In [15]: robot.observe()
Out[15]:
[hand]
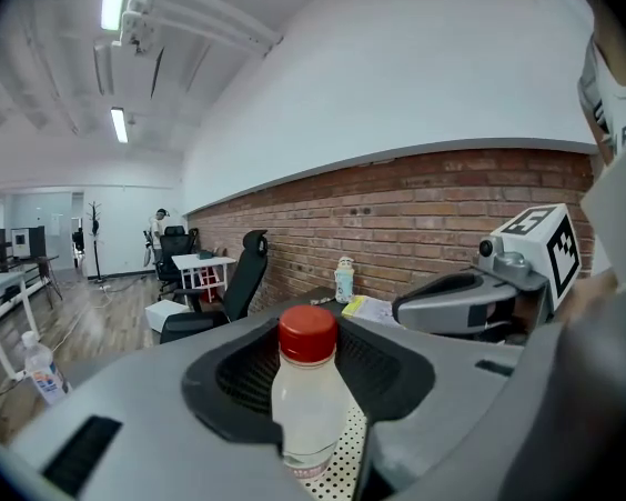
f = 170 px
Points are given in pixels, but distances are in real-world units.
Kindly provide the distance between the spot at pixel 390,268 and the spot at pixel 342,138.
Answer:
65.4 cm
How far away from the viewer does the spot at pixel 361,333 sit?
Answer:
8.0 cm
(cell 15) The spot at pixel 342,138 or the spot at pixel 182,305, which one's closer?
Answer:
the spot at pixel 342,138
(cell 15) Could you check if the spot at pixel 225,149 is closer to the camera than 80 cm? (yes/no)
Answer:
no
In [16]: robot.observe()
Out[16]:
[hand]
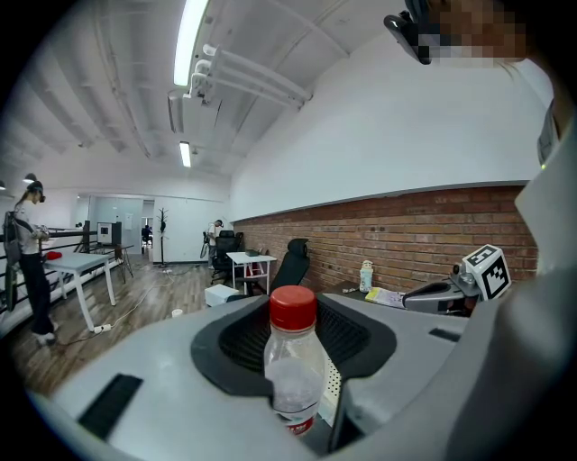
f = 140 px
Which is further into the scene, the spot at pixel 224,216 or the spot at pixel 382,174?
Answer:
the spot at pixel 224,216
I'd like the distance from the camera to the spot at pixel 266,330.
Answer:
8.7 cm
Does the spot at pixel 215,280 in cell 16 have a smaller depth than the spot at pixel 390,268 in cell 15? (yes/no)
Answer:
no
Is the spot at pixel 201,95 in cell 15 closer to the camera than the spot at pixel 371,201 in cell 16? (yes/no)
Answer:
no
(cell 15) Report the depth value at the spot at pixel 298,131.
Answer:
84.1 cm
